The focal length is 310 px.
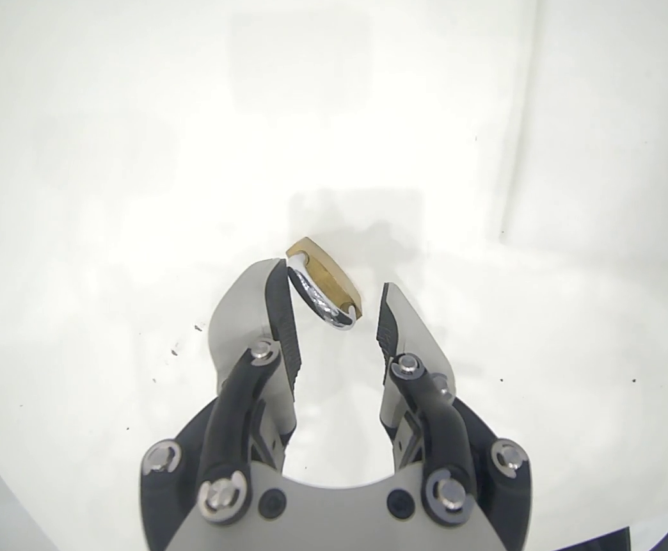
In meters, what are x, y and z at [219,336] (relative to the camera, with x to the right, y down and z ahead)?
(-0.034, 0.018, 0.091)

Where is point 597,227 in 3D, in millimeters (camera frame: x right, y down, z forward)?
(138, -25, 152)

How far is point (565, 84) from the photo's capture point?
0.461 feet

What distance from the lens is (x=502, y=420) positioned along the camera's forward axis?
0.18 m

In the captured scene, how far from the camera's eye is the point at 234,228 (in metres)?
0.17

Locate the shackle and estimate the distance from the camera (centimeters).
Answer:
(319, 296), 11.6 centimeters

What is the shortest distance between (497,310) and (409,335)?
0.303 feet

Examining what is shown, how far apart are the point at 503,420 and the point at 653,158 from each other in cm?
16.5

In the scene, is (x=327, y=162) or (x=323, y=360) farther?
(x=323, y=360)

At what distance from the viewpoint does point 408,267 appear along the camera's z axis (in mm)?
166

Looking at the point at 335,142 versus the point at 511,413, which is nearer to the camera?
the point at 335,142

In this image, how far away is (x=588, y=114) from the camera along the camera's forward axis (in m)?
0.14

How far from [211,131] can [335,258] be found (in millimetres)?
91

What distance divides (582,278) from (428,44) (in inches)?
5.64

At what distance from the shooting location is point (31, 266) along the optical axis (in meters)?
0.18

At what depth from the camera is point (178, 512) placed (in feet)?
0.20

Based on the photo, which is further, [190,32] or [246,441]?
[190,32]

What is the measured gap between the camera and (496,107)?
146 mm
